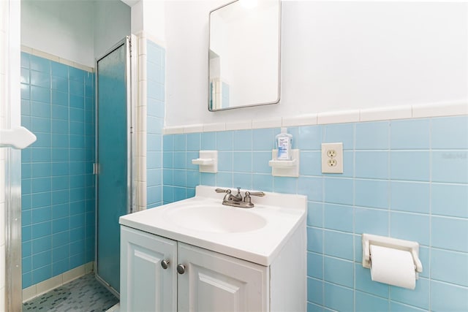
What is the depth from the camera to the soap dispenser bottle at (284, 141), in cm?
92.8
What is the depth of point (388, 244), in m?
0.767
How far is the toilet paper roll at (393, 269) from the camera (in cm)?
67.8
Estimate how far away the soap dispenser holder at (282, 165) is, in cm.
94.4
